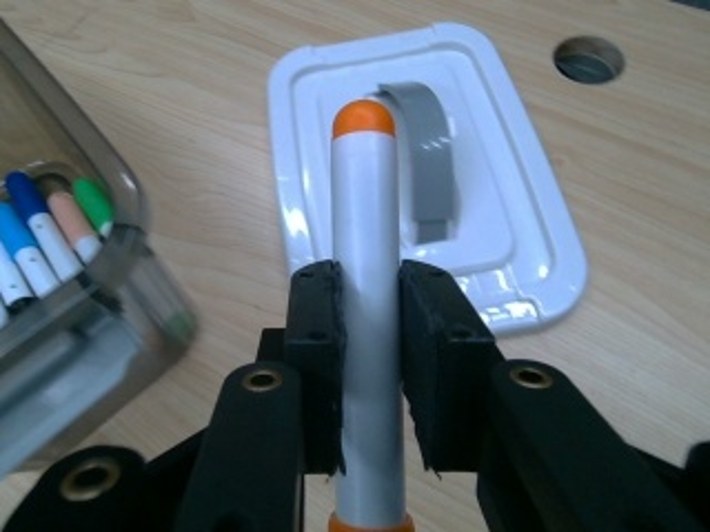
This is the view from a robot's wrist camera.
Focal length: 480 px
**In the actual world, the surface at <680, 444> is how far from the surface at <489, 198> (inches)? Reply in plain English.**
The straight-line distance between the surface at <680, 444> and the surface at <489, 198> is 6.3 in.

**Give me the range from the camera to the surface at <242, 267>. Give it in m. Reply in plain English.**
The surface at <242, 267> appears at a camera distance of 0.295 m.

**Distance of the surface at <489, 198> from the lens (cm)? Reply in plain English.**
The camera sees the surface at <489, 198> at a depth of 29.9 cm.

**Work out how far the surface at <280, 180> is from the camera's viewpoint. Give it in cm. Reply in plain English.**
From the viewpoint of this photo, the surface at <280, 180> is 30.9 cm away.

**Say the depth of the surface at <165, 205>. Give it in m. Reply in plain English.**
From the viewpoint of this photo, the surface at <165, 205> is 0.317 m away.

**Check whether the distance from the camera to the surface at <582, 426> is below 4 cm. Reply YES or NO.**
NO

